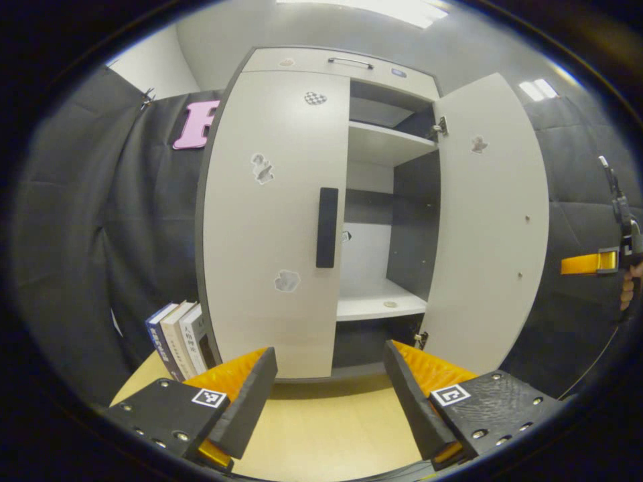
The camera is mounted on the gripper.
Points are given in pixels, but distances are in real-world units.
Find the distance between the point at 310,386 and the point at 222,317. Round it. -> 0.39 metres
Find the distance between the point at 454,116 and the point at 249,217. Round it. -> 0.51 metres
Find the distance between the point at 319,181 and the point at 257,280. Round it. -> 0.23 metres
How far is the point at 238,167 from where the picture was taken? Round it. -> 0.35 metres
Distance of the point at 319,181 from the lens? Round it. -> 0.37 metres
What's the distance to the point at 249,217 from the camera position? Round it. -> 0.36 metres
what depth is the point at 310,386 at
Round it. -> 0.51 metres
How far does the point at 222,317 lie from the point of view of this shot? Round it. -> 0.37 metres
